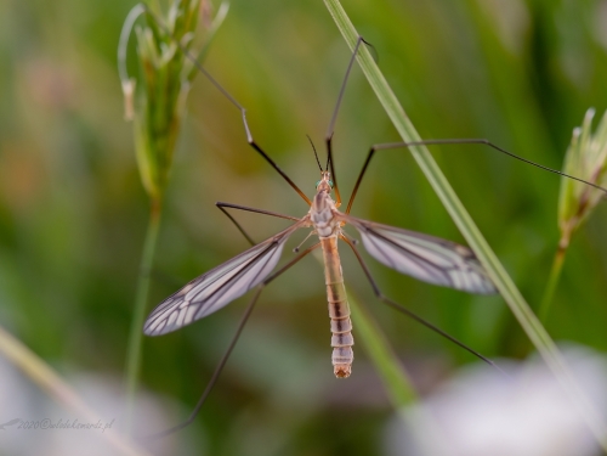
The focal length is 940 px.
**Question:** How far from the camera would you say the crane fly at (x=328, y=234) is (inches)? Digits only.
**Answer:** 4

